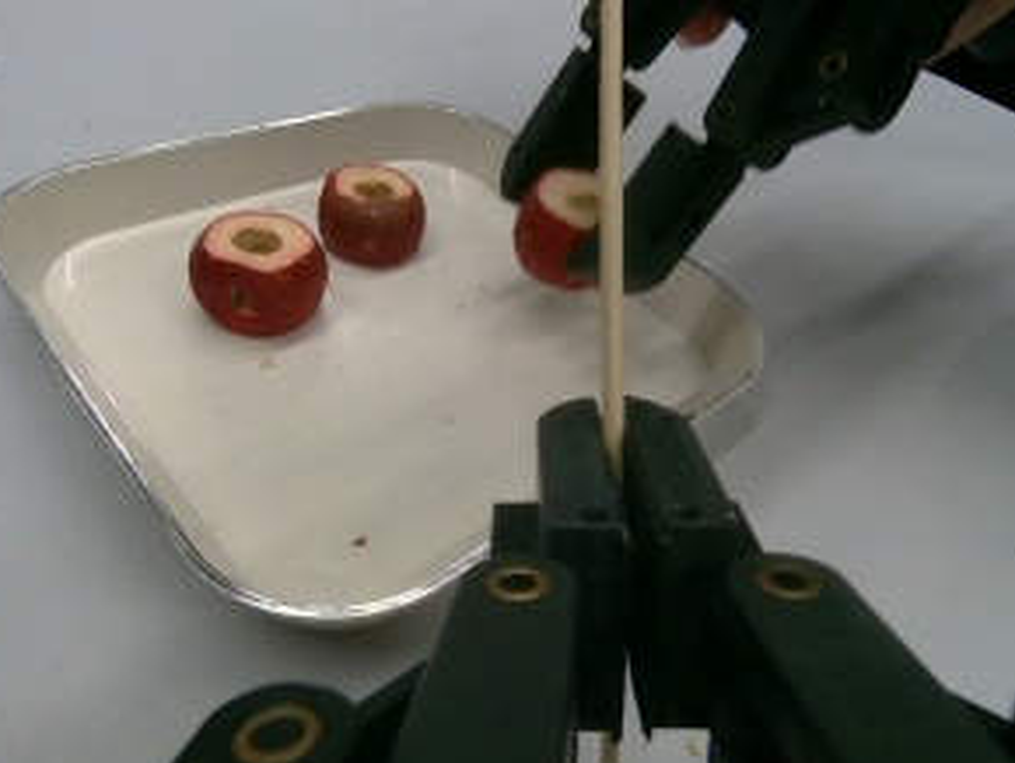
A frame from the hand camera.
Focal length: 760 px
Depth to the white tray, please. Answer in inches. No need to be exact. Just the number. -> 7
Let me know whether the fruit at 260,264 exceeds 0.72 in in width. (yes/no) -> yes
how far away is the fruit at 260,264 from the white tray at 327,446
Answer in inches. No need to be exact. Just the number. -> 2
